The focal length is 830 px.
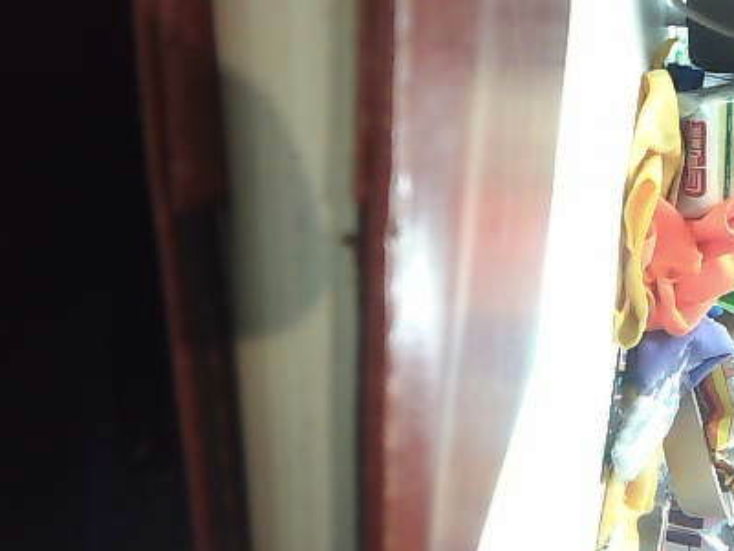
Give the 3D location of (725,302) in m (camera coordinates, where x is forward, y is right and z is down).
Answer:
(0.895, 0.395, 0.030)

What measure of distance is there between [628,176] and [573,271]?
0.718 ft

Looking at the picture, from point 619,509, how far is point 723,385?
0.197 meters

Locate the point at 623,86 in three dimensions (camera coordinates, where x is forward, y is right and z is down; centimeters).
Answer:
(64.3, 19.9, -14.6)

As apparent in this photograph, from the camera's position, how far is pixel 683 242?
77.7cm

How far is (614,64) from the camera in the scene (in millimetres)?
597

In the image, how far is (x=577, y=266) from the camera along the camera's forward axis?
55.9 centimetres

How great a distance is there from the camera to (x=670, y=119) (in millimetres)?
762

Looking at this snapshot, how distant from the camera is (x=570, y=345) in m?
0.570

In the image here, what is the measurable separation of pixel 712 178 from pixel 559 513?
368 mm

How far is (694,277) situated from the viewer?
0.800 m

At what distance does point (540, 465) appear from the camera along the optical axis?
0.523 m

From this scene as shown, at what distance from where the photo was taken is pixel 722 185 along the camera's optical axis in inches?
30.58

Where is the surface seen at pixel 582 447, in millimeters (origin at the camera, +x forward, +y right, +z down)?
(687, 183, 146)

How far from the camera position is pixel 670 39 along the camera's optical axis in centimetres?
80.9

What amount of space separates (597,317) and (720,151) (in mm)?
233
